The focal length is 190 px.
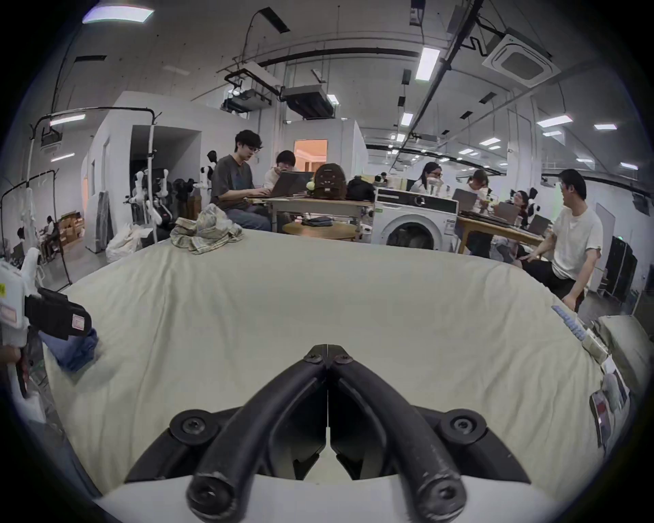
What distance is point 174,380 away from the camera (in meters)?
0.194

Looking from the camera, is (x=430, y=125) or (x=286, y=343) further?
(x=430, y=125)

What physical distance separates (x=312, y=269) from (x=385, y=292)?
23.5 centimetres

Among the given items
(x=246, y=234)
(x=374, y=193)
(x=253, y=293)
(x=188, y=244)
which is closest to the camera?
(x=253, y=293)

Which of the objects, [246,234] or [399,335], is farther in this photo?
[246,234]

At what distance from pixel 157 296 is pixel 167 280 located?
8.9 cm

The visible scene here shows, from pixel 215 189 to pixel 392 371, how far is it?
167.5cm

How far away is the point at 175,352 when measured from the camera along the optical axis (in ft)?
0.795

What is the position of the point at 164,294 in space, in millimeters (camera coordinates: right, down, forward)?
(-423, 84, 384)

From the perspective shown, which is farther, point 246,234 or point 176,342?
point 246,234

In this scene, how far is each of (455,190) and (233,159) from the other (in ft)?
6.323

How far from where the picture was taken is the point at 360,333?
1.128ft

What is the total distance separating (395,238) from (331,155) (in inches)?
202.96

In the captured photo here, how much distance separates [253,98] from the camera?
3.804m

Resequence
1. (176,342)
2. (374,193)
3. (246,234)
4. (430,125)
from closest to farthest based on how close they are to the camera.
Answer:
(176,342), (246,234), (374,193), (430,125)

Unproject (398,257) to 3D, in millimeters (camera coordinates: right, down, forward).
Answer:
(295, -18, 764)

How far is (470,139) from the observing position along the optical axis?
5074 millimetres

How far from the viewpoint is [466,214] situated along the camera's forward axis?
1.133 metres

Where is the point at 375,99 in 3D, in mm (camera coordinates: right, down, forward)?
(1677, -5603, 5025)

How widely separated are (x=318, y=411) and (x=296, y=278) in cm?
47.6

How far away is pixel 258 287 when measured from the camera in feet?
1.557

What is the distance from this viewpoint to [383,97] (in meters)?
4.862

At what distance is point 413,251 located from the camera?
0.867 meters
